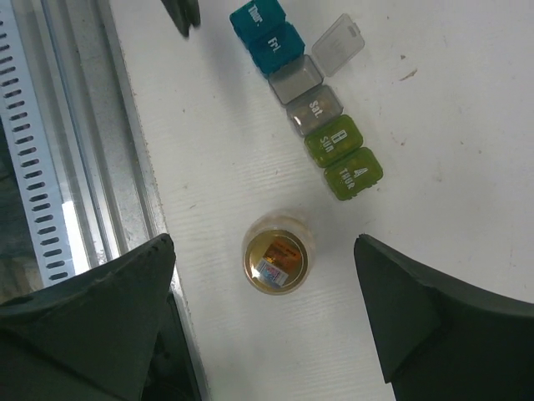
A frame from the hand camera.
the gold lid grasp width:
4 cm
